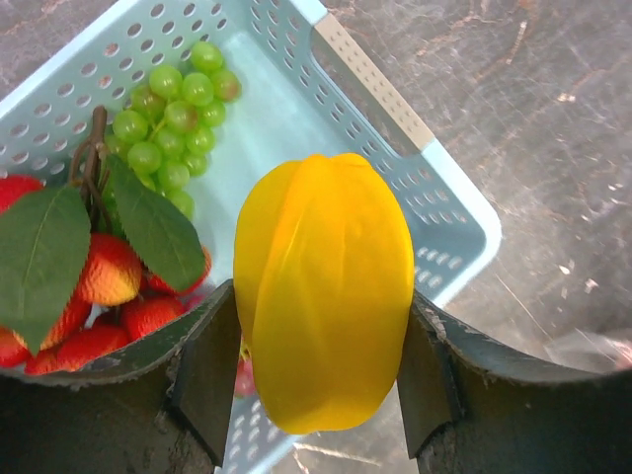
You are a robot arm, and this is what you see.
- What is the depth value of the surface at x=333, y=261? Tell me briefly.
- Roughly 109 millimeters from the viewpoint.
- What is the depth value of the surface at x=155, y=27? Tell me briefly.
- Roughly 194 millimeters from the viewpoint.
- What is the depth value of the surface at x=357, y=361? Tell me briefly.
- Roughly 115 millimeters from the viewpoint.
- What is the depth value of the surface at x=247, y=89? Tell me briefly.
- Roughly 258 millimeters from the viewpoint.
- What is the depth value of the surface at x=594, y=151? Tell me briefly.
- Roughly 287 millimeters from the viewpoint.
